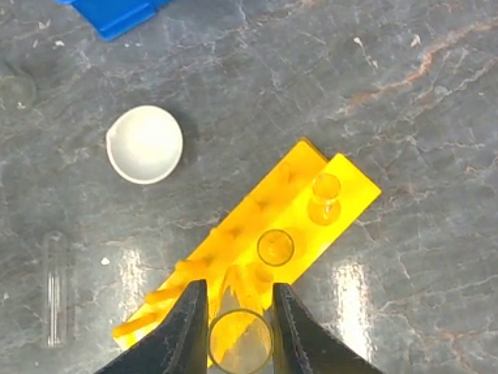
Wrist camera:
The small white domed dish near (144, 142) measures 2.5 in across.
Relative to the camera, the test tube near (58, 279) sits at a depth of 17.7 in.
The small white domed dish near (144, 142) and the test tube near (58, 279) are 5.7 in apart.
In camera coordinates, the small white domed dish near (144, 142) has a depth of 17.1 in.
